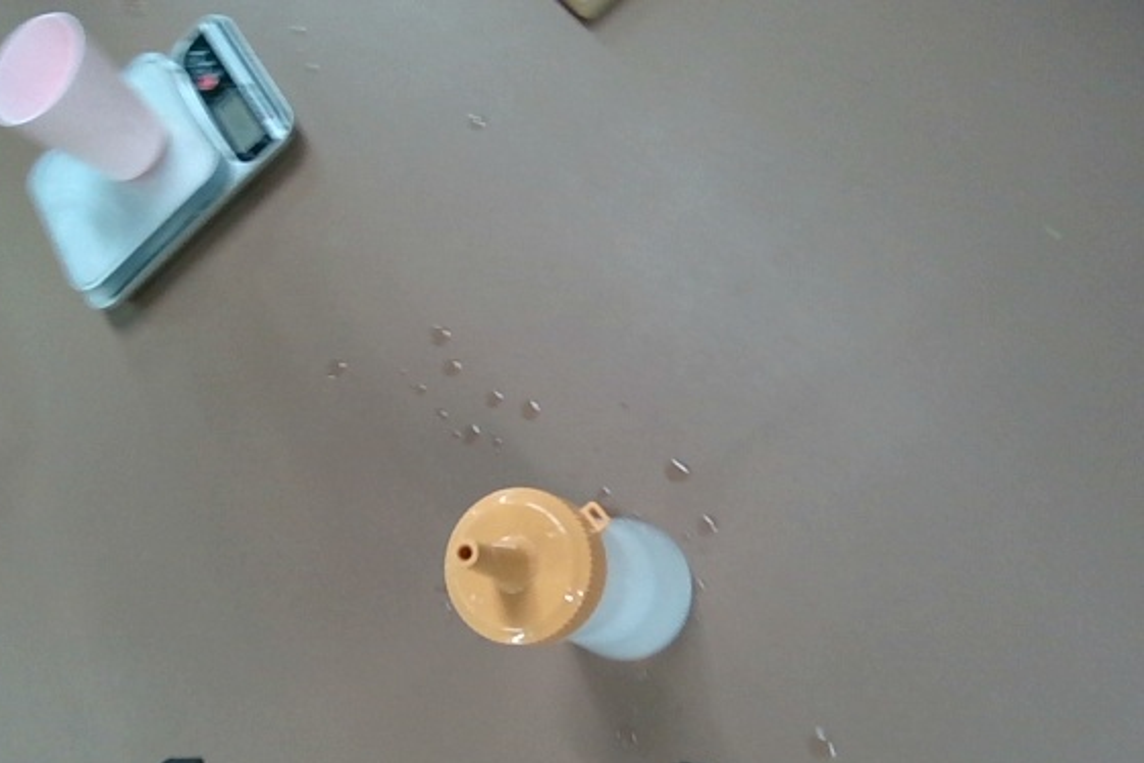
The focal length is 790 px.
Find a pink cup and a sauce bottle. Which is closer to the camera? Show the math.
Pink cup: pixel (74, 90), depth ≈ 47.9 cm
Sauce bottle: pixel (635, 594), depth ≈ 31.1 cm
Comparison: 31.1 < 47.9
Answer: sauce bottle
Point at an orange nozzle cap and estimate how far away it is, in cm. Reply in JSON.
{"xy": [525, 564], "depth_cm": 25.6}
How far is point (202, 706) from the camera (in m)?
0.498
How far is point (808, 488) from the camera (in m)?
0.383
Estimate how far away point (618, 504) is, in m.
0.419
